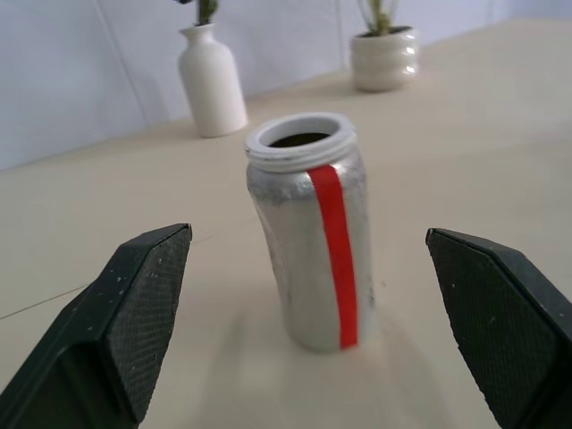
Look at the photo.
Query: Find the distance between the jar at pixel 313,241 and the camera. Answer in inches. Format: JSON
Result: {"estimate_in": 5.7}
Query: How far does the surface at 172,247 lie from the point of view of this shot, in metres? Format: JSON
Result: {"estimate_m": 0.088}
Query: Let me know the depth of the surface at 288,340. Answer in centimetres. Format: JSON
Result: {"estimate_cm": 18.8}
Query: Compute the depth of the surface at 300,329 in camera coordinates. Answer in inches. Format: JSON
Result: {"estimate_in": 6.9}
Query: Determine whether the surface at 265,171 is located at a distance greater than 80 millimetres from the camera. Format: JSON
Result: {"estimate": true}
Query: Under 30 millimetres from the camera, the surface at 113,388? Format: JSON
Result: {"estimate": false}
